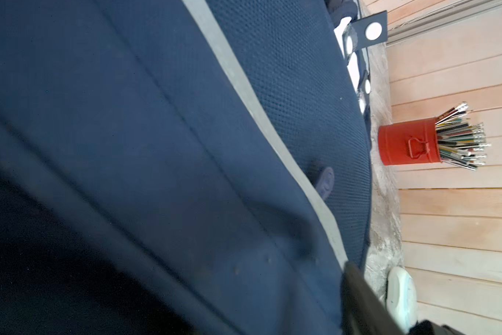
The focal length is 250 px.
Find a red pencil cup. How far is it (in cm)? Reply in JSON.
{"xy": [406, 140], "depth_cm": 52.9}
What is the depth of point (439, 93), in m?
0.700
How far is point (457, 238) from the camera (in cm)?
63.6
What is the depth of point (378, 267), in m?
0.485
